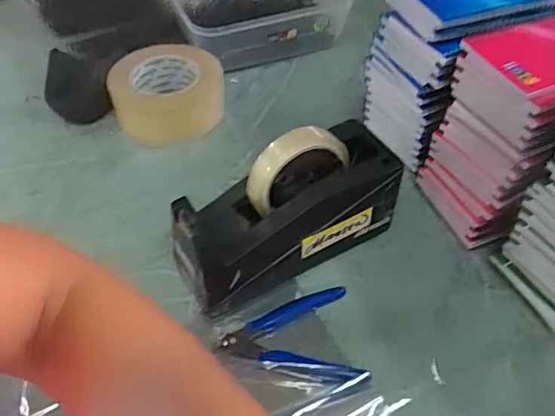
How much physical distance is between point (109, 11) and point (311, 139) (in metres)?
0.513

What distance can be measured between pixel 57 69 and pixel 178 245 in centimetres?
33.4

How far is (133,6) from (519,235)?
2.077 feet

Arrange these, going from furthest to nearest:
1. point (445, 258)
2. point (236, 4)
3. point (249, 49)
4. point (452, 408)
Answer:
point (236, 4)
point (249, 49)
point (445, 258)
point (452, 408)

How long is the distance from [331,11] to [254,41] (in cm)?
11.7

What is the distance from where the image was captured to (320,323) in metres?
0.454

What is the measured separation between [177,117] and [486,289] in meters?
0.387

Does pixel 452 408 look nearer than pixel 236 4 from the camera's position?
Yes

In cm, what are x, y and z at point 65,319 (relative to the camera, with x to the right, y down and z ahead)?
(-10.1, 5.3, 25.0)

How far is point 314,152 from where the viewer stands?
1.407 feet

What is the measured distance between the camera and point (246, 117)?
628 millimetres

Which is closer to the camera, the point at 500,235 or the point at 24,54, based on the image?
the point at 500,235

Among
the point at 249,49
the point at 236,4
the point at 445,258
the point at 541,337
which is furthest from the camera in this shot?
the point at 236,4

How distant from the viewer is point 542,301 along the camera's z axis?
453 millimetres

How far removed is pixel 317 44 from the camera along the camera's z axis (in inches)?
28.62

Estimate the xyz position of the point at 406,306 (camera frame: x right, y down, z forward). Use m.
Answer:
(0.113, 0.086, 0.459)

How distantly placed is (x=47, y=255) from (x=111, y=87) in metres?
0.402

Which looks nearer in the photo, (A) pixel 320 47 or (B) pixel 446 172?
(B) pixel 446 172

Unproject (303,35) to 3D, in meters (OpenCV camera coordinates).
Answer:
(0.035, -0.232, 0.701)

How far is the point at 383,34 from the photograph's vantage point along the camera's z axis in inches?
21.04

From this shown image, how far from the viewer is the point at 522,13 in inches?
19.59

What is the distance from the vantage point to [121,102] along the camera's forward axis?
24.81 inches

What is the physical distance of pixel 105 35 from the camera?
742 millimetres
